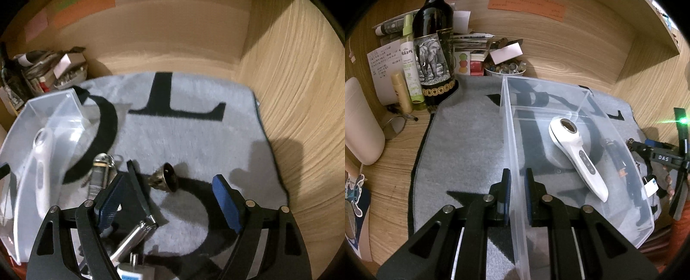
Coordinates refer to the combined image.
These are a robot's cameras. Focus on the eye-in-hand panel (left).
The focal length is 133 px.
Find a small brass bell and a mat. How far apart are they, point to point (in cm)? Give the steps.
Small brass bell: pixel (165, 177), depth ≈ 14.0 cm
Mat: pixel (194, 133), depth ≈ 19.8 cm
Offset across the image ≈ 6.7 cm
Depth offset = 19.8 − 14.0 = 5.8 cm
Straight-line distance = √(offset across the image² + depth offset²) = √(6.7² + 5.8²) = 8.9 cm
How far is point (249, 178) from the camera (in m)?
0.15
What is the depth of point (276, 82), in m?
0.15
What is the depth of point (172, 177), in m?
0.15
